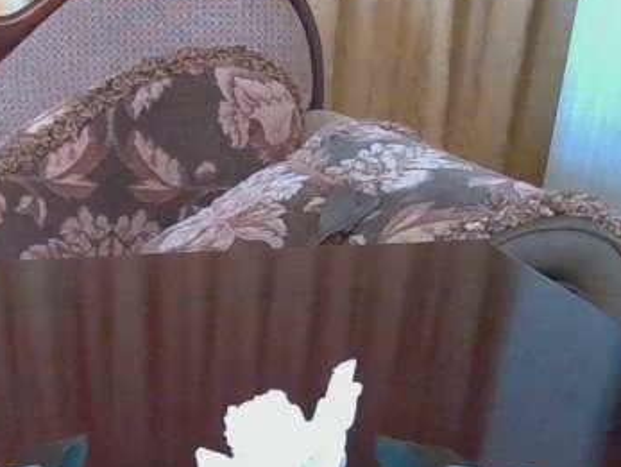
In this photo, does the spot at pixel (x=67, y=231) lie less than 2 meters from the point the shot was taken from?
yes
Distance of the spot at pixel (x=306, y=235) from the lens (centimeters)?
Somewhere near 101.1 centimeters.
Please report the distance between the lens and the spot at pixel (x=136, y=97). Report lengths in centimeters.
126.8 centimeters.
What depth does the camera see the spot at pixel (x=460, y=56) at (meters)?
Roughly 2.336 meters from the viewpoint.
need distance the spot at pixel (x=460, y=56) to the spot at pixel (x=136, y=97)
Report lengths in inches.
Estimated: 53.2 inches.
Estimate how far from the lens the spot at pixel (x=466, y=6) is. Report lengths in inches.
The spot at pixel (x=466, y=6) sits about 90.9 inches away.
